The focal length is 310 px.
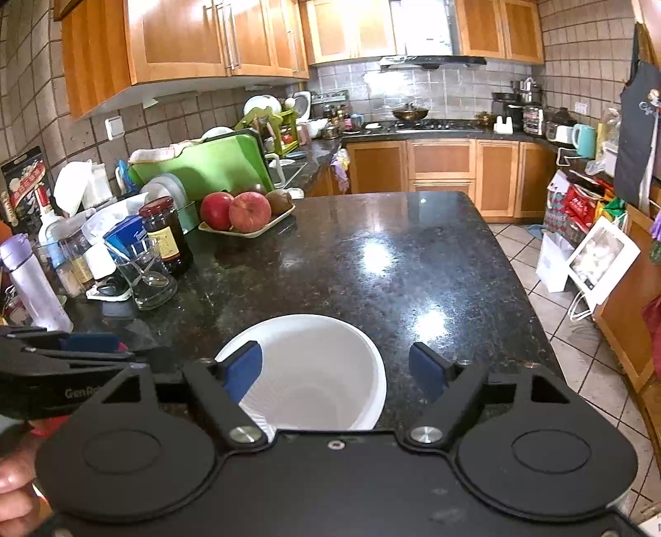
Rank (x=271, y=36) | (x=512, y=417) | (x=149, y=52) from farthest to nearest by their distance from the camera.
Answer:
(x=271, y=36), (x=149, y=52), (x=512, y=417)

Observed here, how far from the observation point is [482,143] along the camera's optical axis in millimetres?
2181

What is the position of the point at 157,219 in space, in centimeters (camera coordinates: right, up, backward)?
(-29.2, 8.6, -43.2)

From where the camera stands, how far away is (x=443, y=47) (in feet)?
6.51

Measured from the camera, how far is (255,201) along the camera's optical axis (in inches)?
20.89

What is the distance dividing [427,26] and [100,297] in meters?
2.84

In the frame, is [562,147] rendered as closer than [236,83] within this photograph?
No

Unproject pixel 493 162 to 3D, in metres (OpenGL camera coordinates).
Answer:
(1.314, 0.926, -2.254)

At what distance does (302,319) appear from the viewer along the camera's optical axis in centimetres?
24.4

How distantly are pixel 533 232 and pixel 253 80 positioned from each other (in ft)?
8.25

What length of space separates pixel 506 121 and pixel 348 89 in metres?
1.52

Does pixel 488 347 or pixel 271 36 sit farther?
pixel 271 36

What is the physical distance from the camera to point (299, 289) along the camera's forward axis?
0.41m

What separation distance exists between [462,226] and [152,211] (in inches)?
20.47

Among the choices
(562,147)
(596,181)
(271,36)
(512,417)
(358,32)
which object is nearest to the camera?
(512,417)

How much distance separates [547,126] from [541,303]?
4.462 ft

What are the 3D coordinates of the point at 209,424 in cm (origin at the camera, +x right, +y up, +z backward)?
(-3.1, -3.6, -6.2)

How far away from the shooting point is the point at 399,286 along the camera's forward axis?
1.263 feet

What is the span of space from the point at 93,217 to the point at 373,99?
2852 millimetres

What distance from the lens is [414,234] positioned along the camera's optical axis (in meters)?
0.49

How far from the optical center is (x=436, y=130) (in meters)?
2.23

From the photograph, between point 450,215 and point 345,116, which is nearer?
point 450,215

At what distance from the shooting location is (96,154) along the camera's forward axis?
787mm
